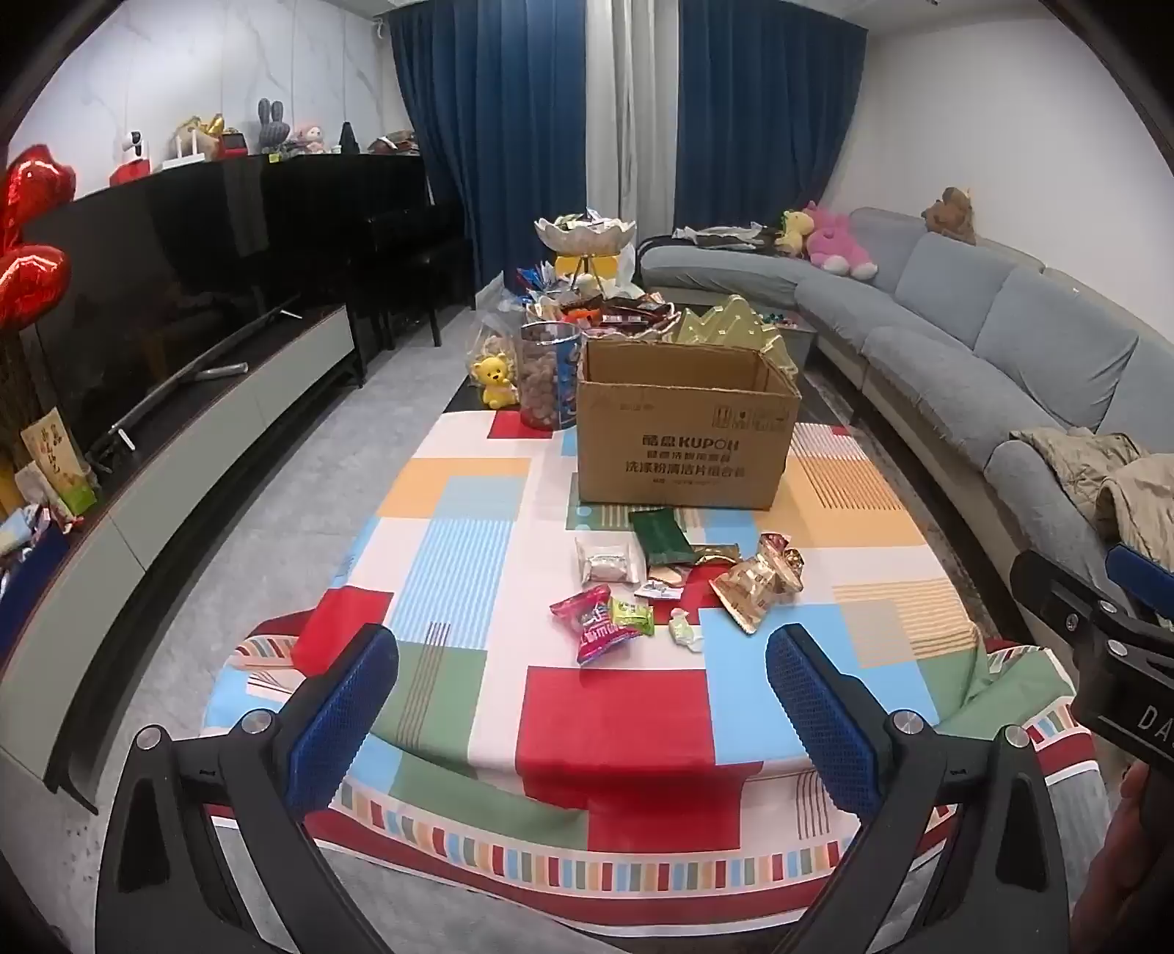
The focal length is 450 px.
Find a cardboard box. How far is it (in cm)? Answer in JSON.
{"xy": [682, 425], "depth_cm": 45.2}
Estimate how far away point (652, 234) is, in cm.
248.5
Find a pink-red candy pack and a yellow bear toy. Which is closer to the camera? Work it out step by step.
Pink-red candy pack: at (585, 614), depth ~ 38.2 cm
Yellow bear toy: at (491, 372), depth ~ 69.1 cm
Comparison: 38.2 < 69.1
Answer: pink-red candy pack
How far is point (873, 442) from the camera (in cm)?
139.1
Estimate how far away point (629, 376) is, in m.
0.57
